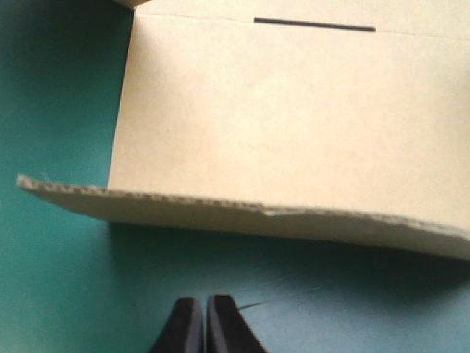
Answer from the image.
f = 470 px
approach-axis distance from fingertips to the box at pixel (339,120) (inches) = 4.7
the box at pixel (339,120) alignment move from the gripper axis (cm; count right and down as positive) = 6.5, -3.1
